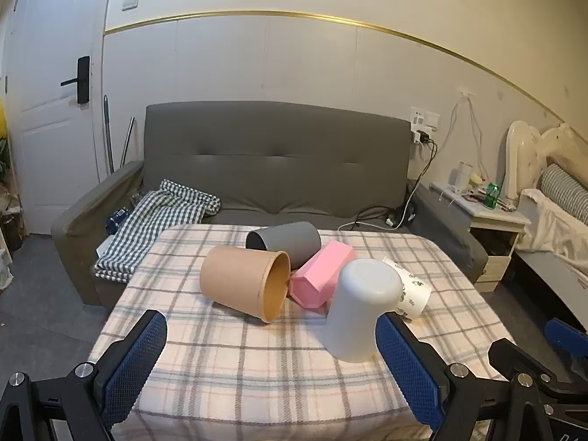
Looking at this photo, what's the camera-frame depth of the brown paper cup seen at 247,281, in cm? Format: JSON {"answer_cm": 29.0}
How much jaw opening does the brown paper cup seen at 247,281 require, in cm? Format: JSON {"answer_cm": 7.0}
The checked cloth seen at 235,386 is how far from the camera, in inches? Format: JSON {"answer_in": 9.5}
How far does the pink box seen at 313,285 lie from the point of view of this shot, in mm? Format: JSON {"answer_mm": 324}
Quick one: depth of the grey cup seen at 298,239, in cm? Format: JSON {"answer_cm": 39.6}
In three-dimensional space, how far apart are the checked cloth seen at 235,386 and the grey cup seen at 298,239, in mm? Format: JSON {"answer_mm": 227}
